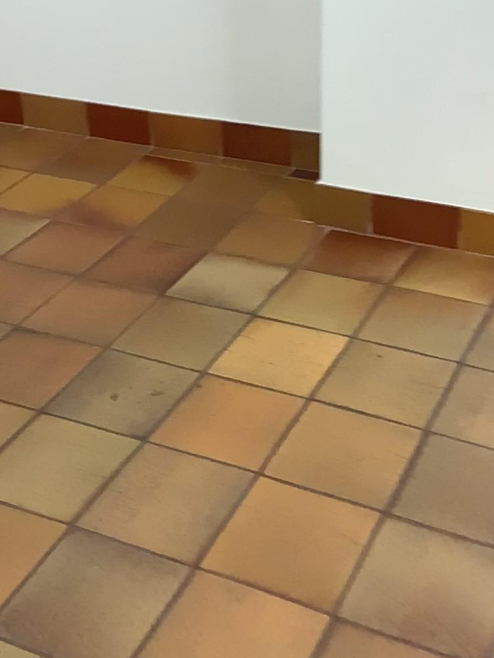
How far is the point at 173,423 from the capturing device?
2151 millimetres

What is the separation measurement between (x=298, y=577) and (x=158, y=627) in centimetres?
24

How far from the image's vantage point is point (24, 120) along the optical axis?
355cm

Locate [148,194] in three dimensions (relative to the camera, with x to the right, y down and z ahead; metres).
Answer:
(-0.29, -0.39, 3.06)

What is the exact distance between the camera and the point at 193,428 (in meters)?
2.13

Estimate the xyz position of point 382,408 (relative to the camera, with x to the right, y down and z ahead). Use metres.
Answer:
(0.28, 0.16, 2.17)

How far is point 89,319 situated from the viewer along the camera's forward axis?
2.50 m

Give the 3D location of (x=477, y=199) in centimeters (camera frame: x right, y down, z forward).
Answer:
(58, -33, 264)

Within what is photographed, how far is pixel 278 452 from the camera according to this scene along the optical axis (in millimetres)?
2062

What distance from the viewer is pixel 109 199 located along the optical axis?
305cm

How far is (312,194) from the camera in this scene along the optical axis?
299 centimetres

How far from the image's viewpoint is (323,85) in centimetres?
269

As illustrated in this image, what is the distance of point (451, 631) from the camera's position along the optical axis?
1.70 meters
